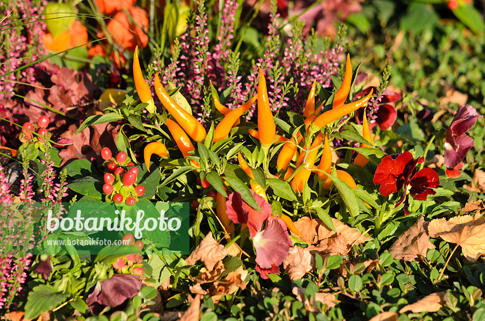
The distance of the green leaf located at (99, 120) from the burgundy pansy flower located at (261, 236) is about 14.8 cm.
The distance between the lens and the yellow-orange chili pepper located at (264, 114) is 36.0 cm.
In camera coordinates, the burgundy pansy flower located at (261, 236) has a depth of 36.5 cm.
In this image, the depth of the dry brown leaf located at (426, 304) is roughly 33.9 cm.
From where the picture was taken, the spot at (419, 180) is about 38.2 cm away.
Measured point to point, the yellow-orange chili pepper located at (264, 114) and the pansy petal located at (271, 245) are 9.5 cm apart.
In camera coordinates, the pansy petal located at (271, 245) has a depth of 36.1 cm.
